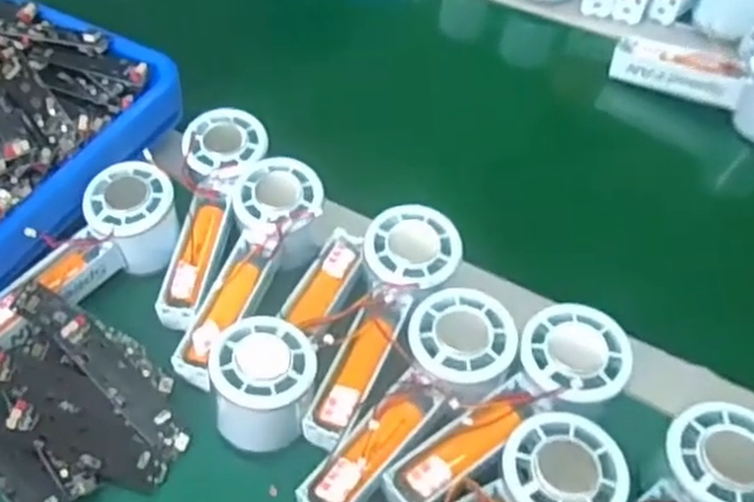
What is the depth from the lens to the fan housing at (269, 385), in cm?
43.0
